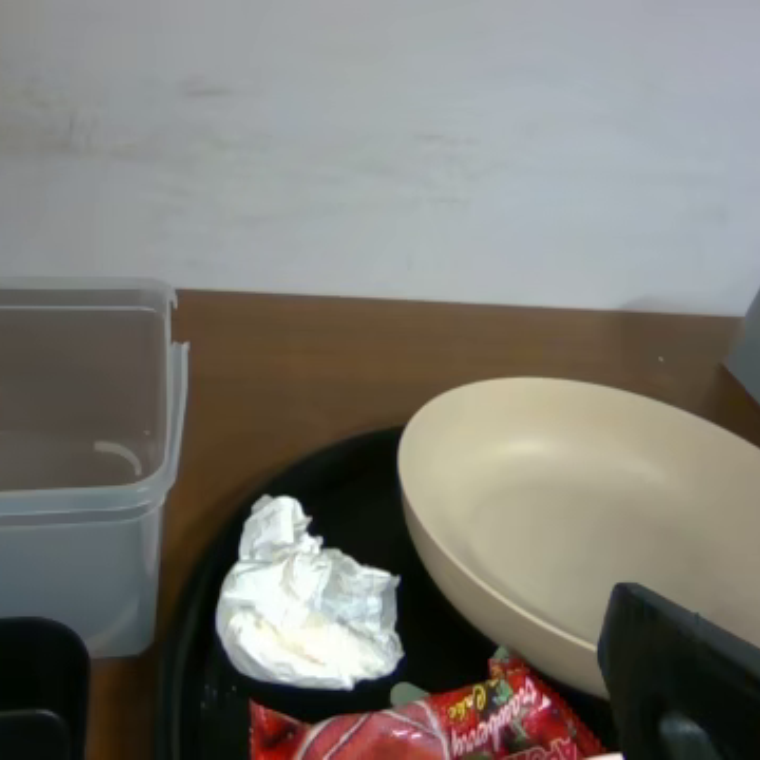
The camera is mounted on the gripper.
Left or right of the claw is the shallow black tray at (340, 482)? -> Right
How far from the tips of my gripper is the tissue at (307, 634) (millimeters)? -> 204 millimeters
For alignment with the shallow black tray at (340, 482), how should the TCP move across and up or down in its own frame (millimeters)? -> Right 35 millimeters, then down 150 millimeters
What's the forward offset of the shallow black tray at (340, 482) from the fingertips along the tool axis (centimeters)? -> 25.2 centimeters
